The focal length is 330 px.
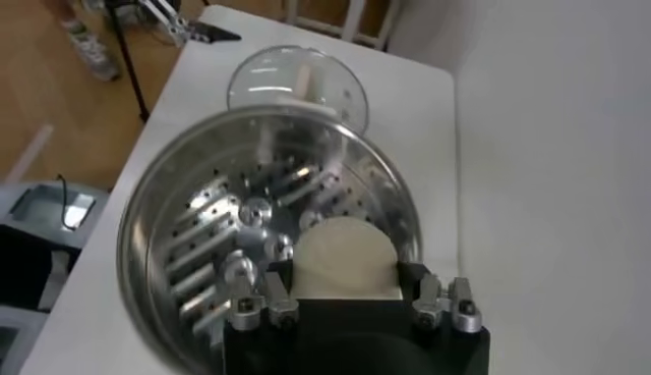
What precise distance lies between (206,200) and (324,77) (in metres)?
0.40

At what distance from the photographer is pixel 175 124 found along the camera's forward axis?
59.5 centimetres

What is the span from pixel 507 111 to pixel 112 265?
667mm

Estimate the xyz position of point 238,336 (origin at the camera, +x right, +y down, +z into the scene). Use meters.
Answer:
(-0.039, 0.063, 0.141)

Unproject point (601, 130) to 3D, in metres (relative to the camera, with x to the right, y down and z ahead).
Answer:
(0.307, -0.065, 0.372)

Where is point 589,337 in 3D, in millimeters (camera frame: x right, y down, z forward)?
(265, 151, 336)

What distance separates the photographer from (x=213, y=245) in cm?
37.9

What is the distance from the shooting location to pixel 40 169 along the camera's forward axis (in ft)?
4.23

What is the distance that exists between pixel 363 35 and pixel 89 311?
5.679 feet

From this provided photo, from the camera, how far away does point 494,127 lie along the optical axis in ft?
1.93

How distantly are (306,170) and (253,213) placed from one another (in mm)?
88

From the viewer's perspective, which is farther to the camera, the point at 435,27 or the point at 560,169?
the point at 435,27

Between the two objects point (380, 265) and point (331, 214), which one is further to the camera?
point (331, 214)

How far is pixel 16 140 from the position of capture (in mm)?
1324

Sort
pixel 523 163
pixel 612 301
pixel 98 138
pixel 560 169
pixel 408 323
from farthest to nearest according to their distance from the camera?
pixel 98 138
pixel 523 163
pixel 560 169
pixel 612 301
pixel 408 323

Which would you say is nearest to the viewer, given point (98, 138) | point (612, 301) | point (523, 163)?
point (612, 301)

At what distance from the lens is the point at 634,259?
310 millimetres

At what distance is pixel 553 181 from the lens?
0.43 m

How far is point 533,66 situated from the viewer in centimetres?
51.4

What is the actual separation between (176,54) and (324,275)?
1774 millimetres

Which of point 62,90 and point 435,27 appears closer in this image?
point 435,27

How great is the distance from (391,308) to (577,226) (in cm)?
33.8

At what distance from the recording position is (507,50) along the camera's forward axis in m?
0.60
